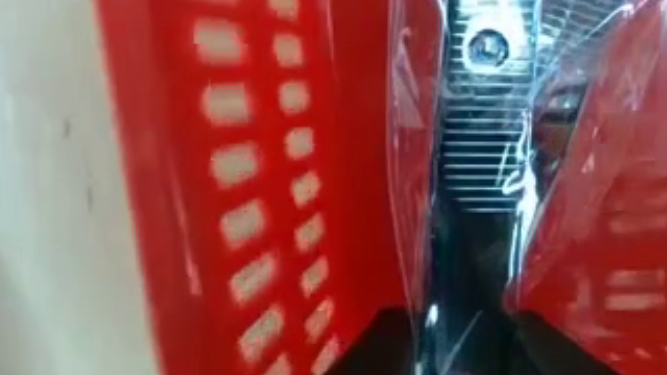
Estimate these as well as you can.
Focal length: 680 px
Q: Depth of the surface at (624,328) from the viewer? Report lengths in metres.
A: From the lens, the surface at (624,328) is about 0.117 metres away.
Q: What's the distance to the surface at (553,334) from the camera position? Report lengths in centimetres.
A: From where the picture was taken, the surface at (553,334) is about 9.0 centimetres away.
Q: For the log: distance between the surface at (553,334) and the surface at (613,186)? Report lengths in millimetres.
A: Measured in 3D, the distance from the surface at (553,334) to the surface at (613,186) is 36 millimetres.
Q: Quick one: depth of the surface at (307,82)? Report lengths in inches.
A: From the viewpoint of this photo, the surface at (307,82) is 4.3 inches away.
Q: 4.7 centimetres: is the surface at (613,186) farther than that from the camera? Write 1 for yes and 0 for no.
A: 1
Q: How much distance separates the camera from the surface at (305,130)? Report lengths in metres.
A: The distance from the camera to the surface at (305,130) is 0.109 metres.
